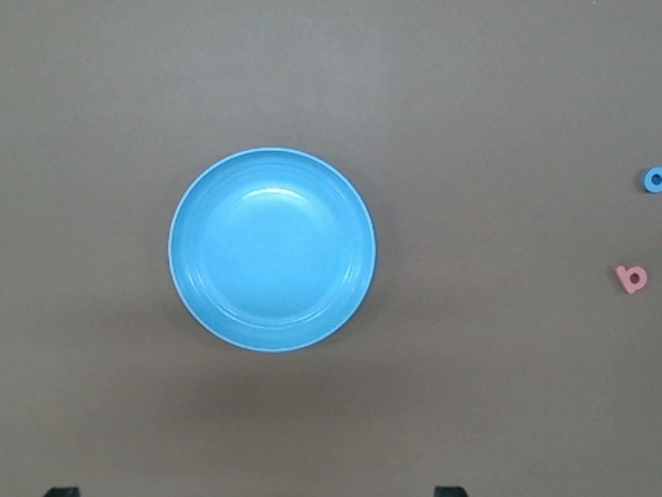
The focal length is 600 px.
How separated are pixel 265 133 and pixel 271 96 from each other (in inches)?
1.38

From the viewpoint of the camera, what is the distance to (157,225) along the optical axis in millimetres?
580

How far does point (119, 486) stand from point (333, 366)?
26.3cm

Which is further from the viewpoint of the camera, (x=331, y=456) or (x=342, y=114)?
(x=331, y=456)

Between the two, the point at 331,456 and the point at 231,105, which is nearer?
the point at 231,105

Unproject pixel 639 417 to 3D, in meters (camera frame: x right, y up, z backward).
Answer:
(0.331, -0.182, -0.648)

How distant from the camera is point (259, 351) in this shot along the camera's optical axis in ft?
1.985

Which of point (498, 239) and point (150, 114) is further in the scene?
point (498, 239)

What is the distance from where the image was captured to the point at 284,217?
58.5 cm

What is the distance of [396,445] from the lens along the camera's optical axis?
0.630 m

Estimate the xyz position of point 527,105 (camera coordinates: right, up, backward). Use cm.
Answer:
(18.9, 13.8, -59.4)

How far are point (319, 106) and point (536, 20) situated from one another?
221 millimetres

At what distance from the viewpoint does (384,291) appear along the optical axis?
23.94 inches

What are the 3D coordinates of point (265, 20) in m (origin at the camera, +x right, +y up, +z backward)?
(-0.062, 0.213, -0.563)

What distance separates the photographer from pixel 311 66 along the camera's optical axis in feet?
1.879

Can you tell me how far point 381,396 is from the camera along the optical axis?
622 millimetres

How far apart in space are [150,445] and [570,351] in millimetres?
452

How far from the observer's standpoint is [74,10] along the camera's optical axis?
0.547m

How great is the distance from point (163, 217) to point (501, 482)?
17.89 inches

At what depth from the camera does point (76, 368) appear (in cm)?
59.2

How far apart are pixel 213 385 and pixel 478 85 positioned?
1.304ft
